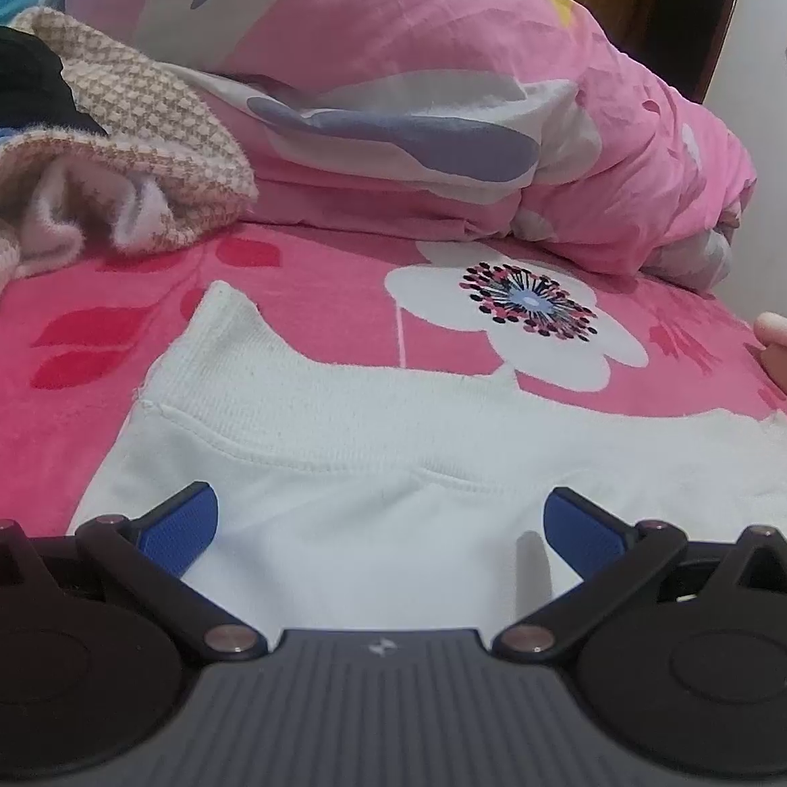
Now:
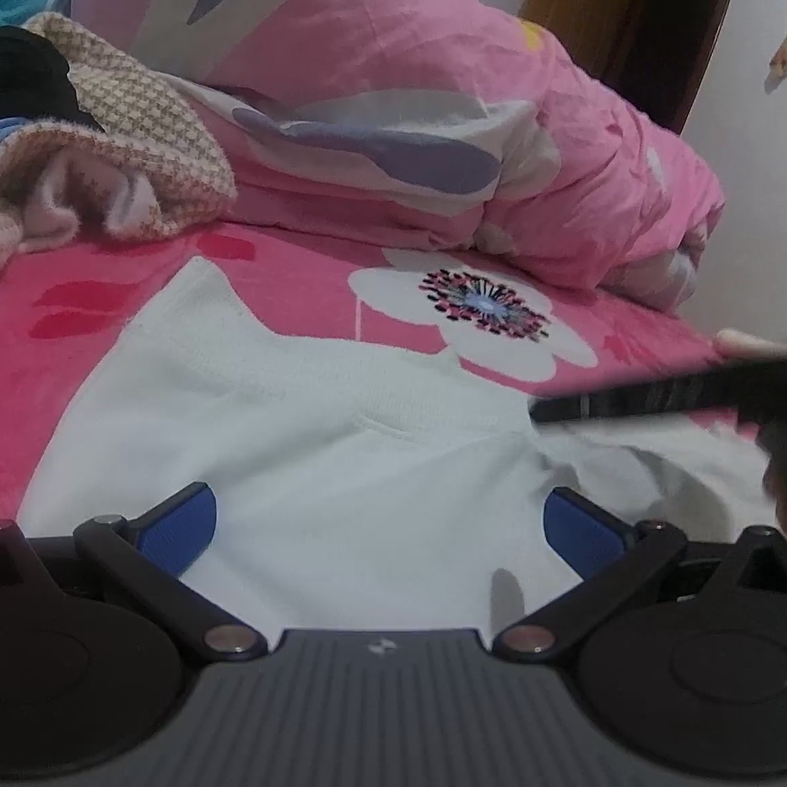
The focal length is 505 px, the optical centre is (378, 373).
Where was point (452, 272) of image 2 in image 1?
[492, 265]
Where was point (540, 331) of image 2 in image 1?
[588, 328]
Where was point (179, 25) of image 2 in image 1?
[183, 11]
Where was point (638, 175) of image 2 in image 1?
[675, 153]
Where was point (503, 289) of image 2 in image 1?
[545, 281]
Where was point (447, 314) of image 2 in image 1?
[493, 316]
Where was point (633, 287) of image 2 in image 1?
[669, 268]
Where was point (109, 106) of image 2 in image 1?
[110, 104]
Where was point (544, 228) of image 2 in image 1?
[584, 214]
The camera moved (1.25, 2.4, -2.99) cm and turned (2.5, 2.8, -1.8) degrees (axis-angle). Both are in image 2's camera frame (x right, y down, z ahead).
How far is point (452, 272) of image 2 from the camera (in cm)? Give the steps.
Match in image 1: (492, 265)
Lens distortion: small
Without the rotation = (492, 265) rotated by (-2.5, -2.8, 1.8) degrees = (468, 292)
Shift in y = 292 − 272 = 20 px
Pixels from centre = 292 − 373 = -81 px
Depth = (focal length × move down − pixels from centre × move ahead) ÷ shift = (505 × 2.4 − (-81) × (-2.99)) ÷ 20 = (1212 − 242.19) ÷ 20 = 969.81 ÷ 20 = 48.5 cm
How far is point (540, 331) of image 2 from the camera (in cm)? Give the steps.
Match in image 1: (588, 328)
Lens distortion: too large to triangulate
Depth by eye ≈ 45.1 cm
